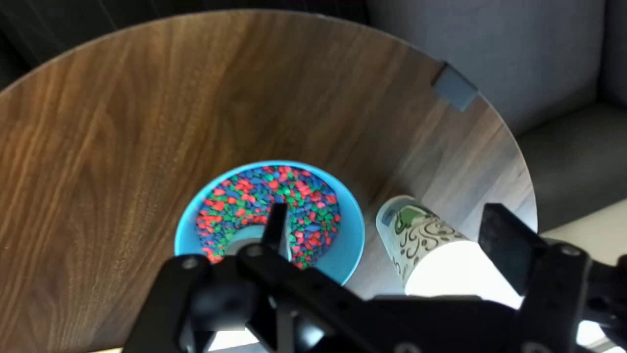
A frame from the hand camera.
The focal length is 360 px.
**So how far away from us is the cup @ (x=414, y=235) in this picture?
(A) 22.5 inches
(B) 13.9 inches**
(B)

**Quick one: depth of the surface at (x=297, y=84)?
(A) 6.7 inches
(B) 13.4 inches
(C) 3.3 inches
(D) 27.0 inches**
(B)

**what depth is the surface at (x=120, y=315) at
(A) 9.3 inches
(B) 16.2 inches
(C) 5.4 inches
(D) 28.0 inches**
(B)

